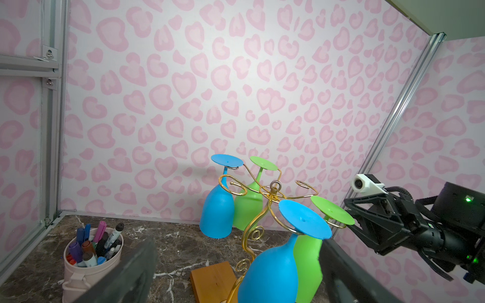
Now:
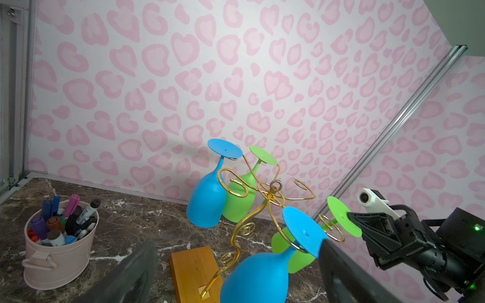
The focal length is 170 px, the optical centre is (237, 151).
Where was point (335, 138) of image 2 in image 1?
[336, 139]
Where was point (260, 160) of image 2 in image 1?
[261, 168]
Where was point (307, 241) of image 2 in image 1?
[304, 225]
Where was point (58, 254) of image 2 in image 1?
[92, 275]
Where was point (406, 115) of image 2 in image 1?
[403, 105]
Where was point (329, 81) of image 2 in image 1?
[317, 88]
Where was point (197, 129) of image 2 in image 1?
[203, 151]
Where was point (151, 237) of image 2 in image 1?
[171, 258]
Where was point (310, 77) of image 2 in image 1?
[299, 87]
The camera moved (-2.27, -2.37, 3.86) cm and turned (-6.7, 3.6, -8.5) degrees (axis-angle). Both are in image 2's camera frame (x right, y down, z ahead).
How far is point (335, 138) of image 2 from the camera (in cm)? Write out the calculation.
Match in image 1: (336, 139)
Lens distortion: small
Without the rotation = (336, 139) rotated by (6.7, -3.6, 8.5) degrees = (325, 133)
Parallax in x = 325 - 335 = -10 px
Pixels from centre = 325 - 237 = 88 px
Depth = (focal length * move right - pixels from centre * move ahead) / parallax = (170 * (-2.27) - 88 * 3.86) / (-10) = (-385.9 - 339.68) / (-10) = -725.58 / (-10) = 72.6 cm
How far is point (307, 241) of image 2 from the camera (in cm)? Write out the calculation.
Match in image 1: (304, 225)
Lens distortion: small, but non-square pixels can throw off triangulation
Estimated depth ≈ 20.1 cm
